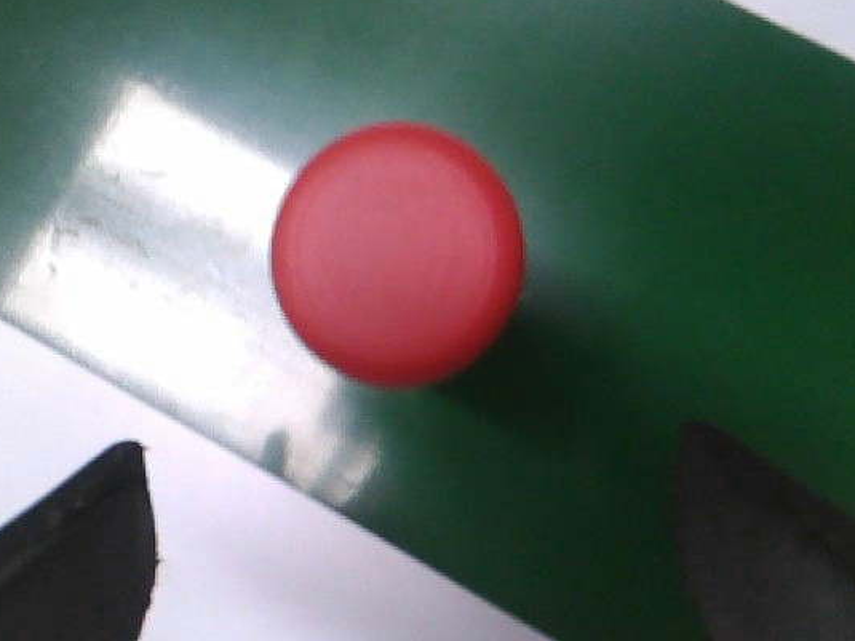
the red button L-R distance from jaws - left 4 millimeters
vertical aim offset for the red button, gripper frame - up 41 millimeters
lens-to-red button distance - 98 millimeters
